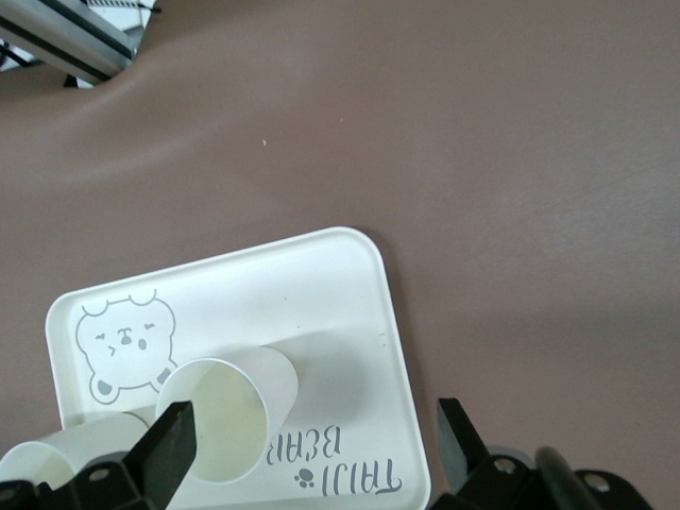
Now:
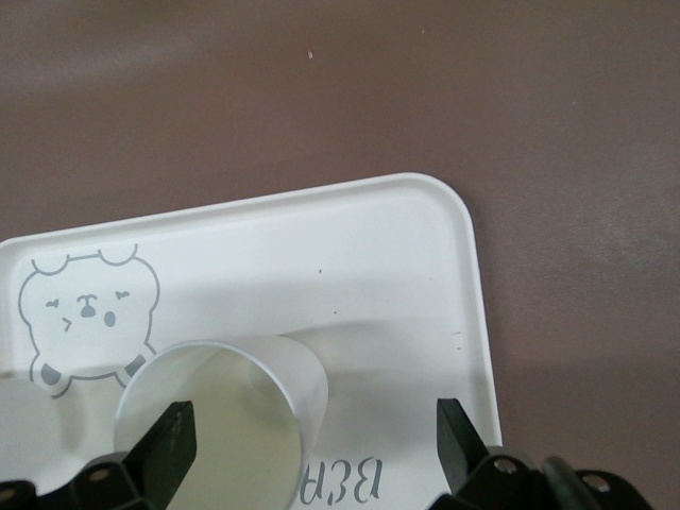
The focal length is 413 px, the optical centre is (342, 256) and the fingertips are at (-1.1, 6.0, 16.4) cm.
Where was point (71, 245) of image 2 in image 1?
[109, 294]
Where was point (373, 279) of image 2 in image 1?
[322, 302]
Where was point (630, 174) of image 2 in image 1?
[491, 213]
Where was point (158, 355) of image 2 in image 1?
[178, 368]
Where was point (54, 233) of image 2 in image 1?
[96, 287]
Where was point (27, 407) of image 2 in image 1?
[90, 412]
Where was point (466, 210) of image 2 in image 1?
[378, 251]
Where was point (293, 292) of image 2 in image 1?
[268, 315]
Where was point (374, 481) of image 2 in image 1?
[336, 442]
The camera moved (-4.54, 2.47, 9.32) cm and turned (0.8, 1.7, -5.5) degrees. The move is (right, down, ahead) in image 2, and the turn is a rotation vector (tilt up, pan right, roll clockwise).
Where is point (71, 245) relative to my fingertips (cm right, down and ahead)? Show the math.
Match in image 1: (109, 294)
Lens distortion: small
Without the rotation = (109, 294) rotated by (-0.8, -1.7, 5.5) degrees = (89, 277)
Parallax in y = 277 - 245 = 32 px
Pixels from centre = 277 - 256 = 21 px
Depth = (focal length * move down - pixels from centre * move ahead) / parallax = (413 * 2.47 - 21 * 9.32) / 32 = (1020.11 - 195.72) / 32 = 824.39 / 32 = 25.8 cm
Right of the camera: about -17.1 cm
Down from the camera: about -0.7 cm
From the fingertips = (right, down, depth) - fingertips = (-17.1, -0.7, 25.8) - (-1.1, 6.0, 16.4) = (-16.0, -6.7, 9.4) cm
Is that point where the fingertips would close? no
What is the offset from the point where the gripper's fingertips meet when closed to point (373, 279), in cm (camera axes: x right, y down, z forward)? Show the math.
Match in image 1: (322, 302)
Lens distortion: small
Without the rotation = (322, 302) rotated by (-0.8, -1.7, 5.5) degrees = (305, 305)
Parallax in x = 305 - 373 = -68 px
Pixels from centre = 305 - 342 = -37 px
Depth = (focal length * move right - pixels from centre * move ahead) / parallax = (413 * (-4.54) - (-37) * 9.32) / (-68) = (-1875.02 - (-344.84)) / (-68) = -1530.18 / (-68) = 22.5 cm
Right of the camera = (x - centre x) * depth / focal length = (373 - 342) * 22.5 / 413 = 1.7 cm
Down from the camera = (y - centre y) * depth / focal length = (279 - 256) * 22.5 / 413 = 1.3 cm
From the fingertips = (right, down, depth) - fingertips = (1.7, 1.3, 22.5) - (-1.1, 6.0, 16.4) = (2.8, -4.7, 6.1) cm
Is that point where the fingertips would close? no
